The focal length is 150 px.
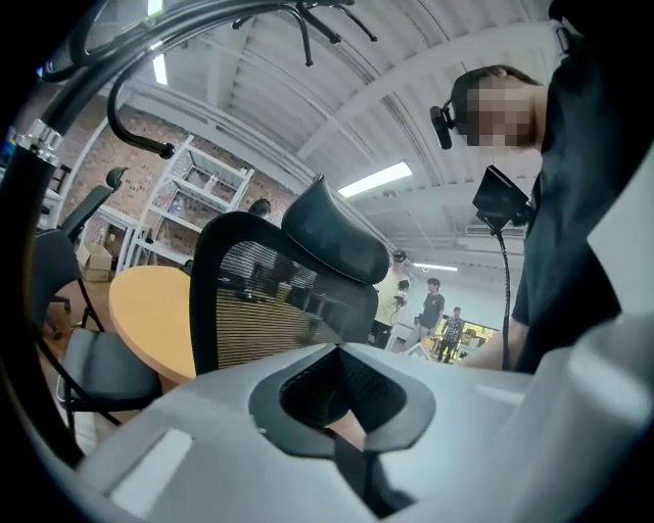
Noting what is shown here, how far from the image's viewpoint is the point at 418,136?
4.603ft

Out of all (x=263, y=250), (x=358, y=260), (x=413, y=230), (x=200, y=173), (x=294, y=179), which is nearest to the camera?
(x=263, y=250)

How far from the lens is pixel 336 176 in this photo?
274.2 centimetres

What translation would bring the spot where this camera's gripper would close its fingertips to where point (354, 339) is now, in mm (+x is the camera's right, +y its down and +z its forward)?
(68, 184, 352)

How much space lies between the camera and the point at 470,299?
3201mm

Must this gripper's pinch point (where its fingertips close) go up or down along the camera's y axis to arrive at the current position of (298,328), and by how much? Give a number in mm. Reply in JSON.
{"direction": "down", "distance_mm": 84}

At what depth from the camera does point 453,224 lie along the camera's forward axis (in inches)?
100.11

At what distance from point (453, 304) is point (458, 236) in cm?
213.5

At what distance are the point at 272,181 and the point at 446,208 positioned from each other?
3.182 meters

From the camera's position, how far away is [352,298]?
0.433m

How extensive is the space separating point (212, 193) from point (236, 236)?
2.728 meters

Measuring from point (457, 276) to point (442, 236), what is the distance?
165.2 centimetres

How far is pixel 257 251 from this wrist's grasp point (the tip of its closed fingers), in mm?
191

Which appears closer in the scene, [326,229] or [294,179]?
[326,229]

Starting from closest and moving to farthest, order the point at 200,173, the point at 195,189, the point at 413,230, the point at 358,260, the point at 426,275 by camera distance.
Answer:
the point at 358,260 < the point at 195,189 < the point at 200,173 < the point at 413,230 < the point at 426,275

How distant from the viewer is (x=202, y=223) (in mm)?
1964

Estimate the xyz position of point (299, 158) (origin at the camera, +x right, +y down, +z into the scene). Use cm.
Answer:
(-50.4, -177.7, 224.1)

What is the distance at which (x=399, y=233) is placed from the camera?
374.9 cm

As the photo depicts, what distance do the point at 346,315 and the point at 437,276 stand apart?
4.793 metres

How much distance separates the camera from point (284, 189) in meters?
2.668

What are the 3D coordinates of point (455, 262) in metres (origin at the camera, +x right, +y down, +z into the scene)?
(3.534, -0.098, 3.669)

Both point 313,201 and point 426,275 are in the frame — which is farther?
point 426,275

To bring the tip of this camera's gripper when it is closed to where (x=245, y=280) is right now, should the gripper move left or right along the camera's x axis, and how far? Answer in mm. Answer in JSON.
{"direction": "left", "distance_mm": 144}

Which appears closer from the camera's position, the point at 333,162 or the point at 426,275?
the point at 333,162

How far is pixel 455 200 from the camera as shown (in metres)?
1.768

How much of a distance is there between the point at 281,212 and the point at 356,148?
1.674 meters

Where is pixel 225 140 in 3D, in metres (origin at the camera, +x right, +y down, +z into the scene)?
(-1.769, -2.114, 1.872)
